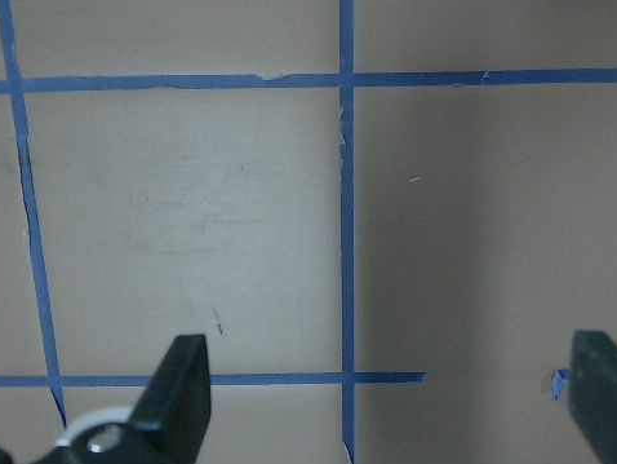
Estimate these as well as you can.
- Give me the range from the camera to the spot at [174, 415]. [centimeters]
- 12.0 centimeters.
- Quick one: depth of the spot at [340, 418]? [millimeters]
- 504 millimeters.
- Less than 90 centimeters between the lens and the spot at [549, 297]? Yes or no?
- Yes.
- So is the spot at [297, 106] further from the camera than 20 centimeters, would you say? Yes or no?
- Yes.
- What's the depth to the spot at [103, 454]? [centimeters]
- 9.9 centimeters.
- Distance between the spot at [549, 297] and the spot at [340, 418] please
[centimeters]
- 19.4 centimeters.
